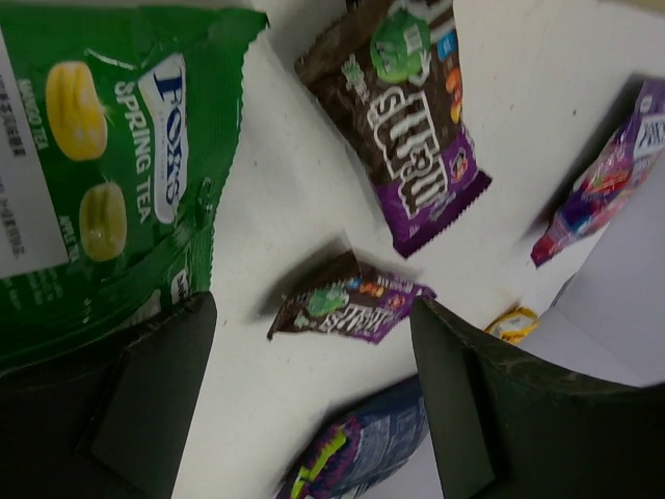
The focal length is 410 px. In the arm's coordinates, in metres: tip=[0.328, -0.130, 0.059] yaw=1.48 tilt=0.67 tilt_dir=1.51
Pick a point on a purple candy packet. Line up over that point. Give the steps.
Purple candy packet: pixel (349, 298)
Where the gripper would land: (252, 235)
Gap right in the image ≈ 0.040 m
Gap up in the image ≈ -0.061 m
Image right, in the arm's axes = (cos(yaw), sin(yaw)) = (cos(1.48), sin(1.48)) = (0.091, 0.996)
Image up, in the arm's axes = (-sin(yaw), cos(yaw)) = (-0.996, 0.091)
Move = gap right * image right + gap up * image up = 0.040 * (0.091, 0.996) + (-0.061) * (-0.996, 0.091) = (0.064, 0.034) m
Target = tip + move = (0.328, -0.130) + (0.064, 0.034) = (0.392, -0.096) m
Length of the move = sqrt(0.064^2 + 0.034^2) = 0.072 m
Lined up to begin with (within 0.02 m)? 0.072 >= 0.02, so no
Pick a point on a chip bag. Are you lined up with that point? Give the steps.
Chip bag: pixel (121, 98)
Where the gripper would land: (252, 235)
Gap right in the image ≈ -0.032 m
Gap up in the image ≈ 0.083 m
Image right, in the arm's axes = (cos(yaw), sin(yaw)) = (cos(1.48), sin(1.48)) = (0.091, 0.996)
Image up, in the arm's axes = (-sin(yaw), cos(yaw)) = (-0.996, 0.091)
Move = gap right * image right + gap up * image up = -0.032 * (0.091, 0.996) + 0.083 * (-0.996, 0.091) = (-0.086, -0.024) m
Target = tip + move = (0.328, -0.130) + (-0.086, -0.024) = (0.242, -0.154) m
Length of the move = sqrt((-0.086)^2 + (-0.024)^2) = 0.089 m
Lined up (within 0.02 m)? 0.089 >= 0.02, so no
